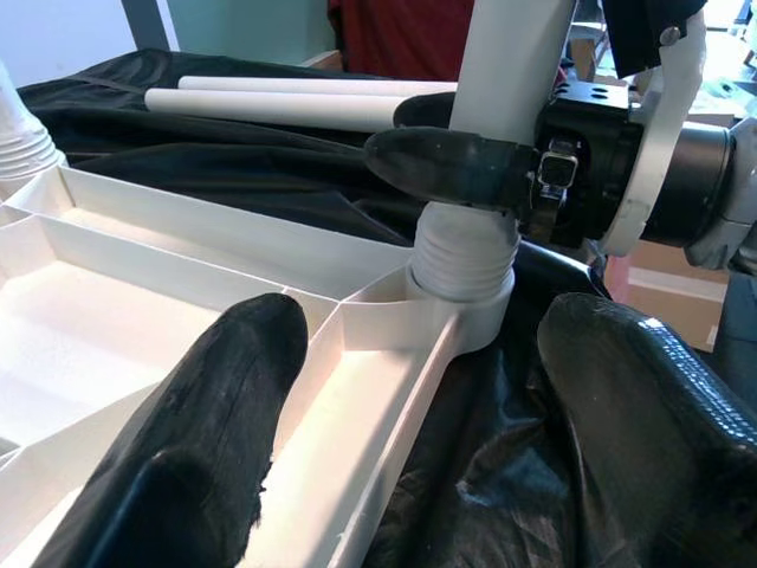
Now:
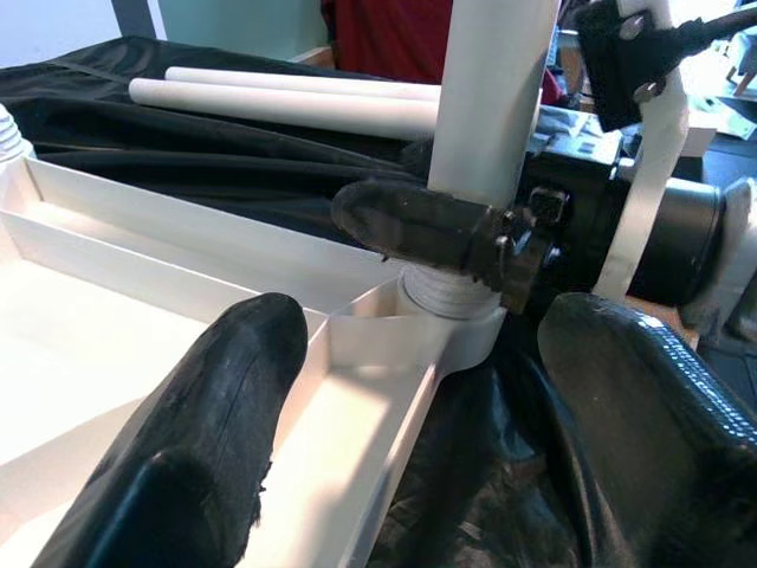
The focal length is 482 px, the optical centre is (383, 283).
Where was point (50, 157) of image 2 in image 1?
[81, 166]
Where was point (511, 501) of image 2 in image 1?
[511, 463]
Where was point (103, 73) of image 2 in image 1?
[121, 85]
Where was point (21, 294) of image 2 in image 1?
[58, 290]
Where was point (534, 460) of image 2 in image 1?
[534, 430]
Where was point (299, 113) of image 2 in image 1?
[309, 115]
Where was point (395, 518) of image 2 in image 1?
[404, 488]
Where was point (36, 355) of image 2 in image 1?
[73, 345]
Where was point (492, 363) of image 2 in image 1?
[498, 344]
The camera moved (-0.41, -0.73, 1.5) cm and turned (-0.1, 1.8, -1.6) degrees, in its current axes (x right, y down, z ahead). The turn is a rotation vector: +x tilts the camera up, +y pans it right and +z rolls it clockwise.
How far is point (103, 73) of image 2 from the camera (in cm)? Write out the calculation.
Match in image 1: (121, 85)
Lens distortion: small
Corrected for the turn = (121, 85) rotated by (0.1, -1.8, 1.6) degrees = (107, 73)
Disparity in x = 107 − 103 = 4 px, too small to triangulate
Depth by eye ≈ 52.9 cm
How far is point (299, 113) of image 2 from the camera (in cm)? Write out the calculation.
Match in image 1: (309, 115)
Lens distortion: small
Corrected for the turn = (309, 115) rotated by (0.1, -1.8, 1.6) degrees = (298, 111)
Disparity in y = 111 − 113 = -2 px, too small to triangulate
Depth by eye ≈ 40.8 cm
